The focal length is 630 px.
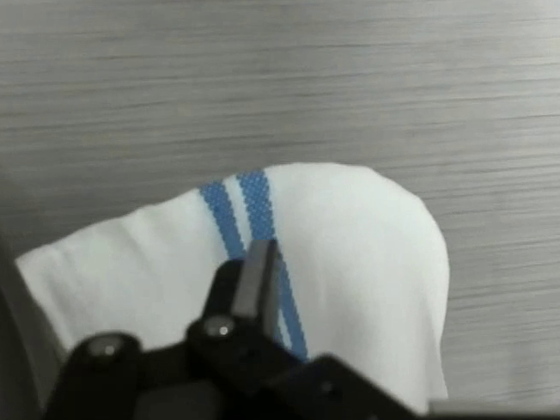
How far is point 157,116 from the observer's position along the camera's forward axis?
0.238 meters

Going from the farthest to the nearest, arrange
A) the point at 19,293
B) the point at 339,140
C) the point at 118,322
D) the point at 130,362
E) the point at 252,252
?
1. the point at 339,140
2. the point at 118,322
3. the point at 19,293
4. the point at 252,252
5. the point at 130,362

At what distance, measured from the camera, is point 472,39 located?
9.63 inches

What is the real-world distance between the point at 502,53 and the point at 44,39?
0.175m

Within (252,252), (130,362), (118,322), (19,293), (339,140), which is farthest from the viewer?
(339,140)

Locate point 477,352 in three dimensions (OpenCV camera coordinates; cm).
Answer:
(8.2, 5.9, 25.7)

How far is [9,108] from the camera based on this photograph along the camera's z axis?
0.234 m

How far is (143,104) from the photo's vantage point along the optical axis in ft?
0.778

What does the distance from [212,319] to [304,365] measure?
0.084 ft

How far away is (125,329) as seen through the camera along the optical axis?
0.224m

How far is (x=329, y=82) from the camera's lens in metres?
0.242

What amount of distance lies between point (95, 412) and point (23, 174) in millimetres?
161

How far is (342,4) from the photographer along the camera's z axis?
0.785 feet

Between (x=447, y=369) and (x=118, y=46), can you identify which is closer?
(x=118, y=46)

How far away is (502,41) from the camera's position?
246 millimetres

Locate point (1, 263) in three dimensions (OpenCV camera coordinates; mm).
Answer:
(-77, 15, 183)

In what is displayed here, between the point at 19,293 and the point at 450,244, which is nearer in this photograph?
the point at 19,293

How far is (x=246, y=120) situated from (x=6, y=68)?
0.087 meters

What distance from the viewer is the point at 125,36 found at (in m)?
0.235

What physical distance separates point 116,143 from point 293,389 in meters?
0.166

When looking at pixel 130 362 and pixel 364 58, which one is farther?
pixel 364 58

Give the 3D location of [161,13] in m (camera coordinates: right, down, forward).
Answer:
(-0.043, -0.073, 0.235)

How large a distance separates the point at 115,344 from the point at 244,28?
15.7 centimetres
